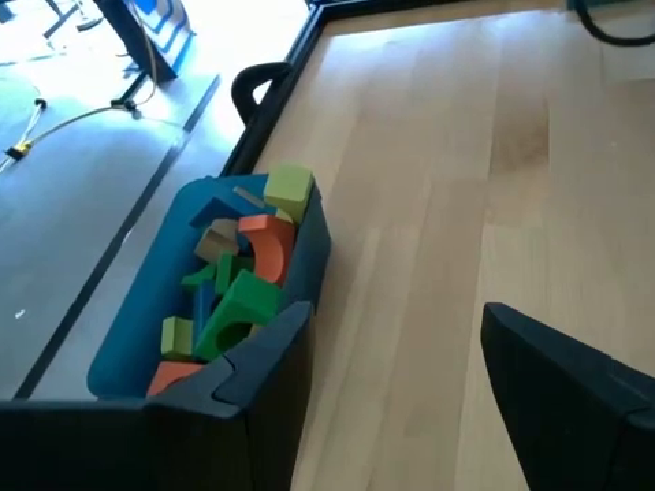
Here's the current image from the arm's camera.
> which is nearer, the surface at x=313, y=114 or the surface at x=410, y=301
The surface at x=410, y=301.
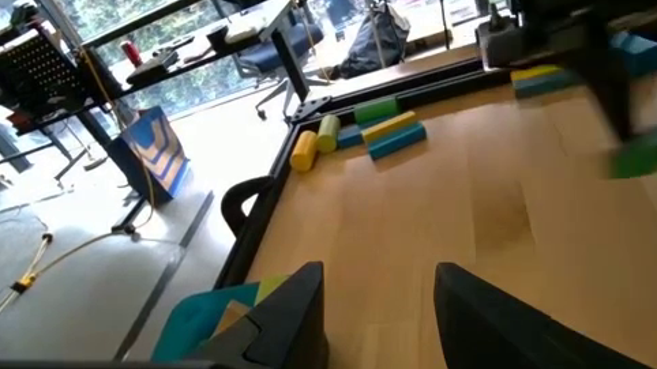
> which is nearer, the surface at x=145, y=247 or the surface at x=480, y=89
The surface at x=480, y=89.
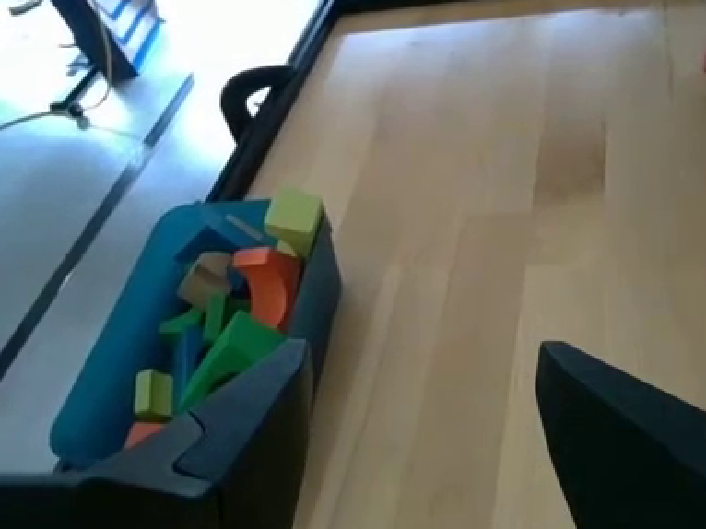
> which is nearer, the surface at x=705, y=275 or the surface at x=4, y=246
The surface at x=705, y=275.
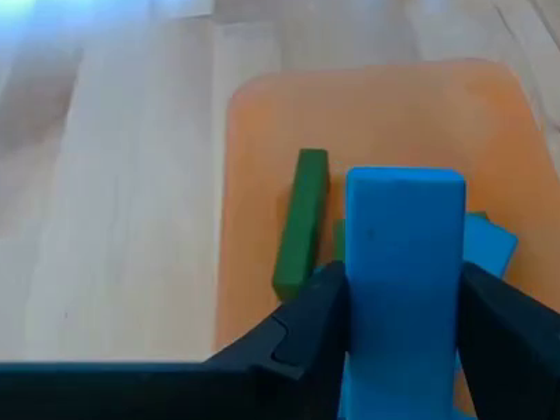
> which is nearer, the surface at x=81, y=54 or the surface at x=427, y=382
The surface at x=427, y=382.
